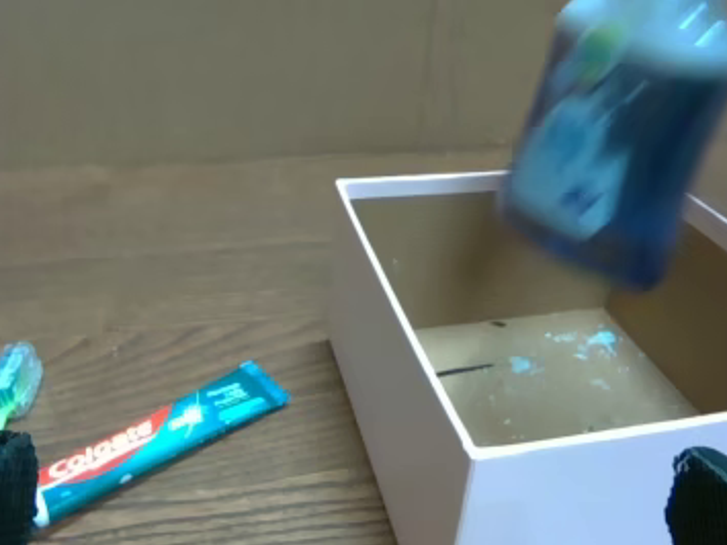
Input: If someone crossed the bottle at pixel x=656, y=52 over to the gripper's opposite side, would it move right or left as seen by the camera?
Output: Left
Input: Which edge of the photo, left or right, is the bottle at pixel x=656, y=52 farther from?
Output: Left
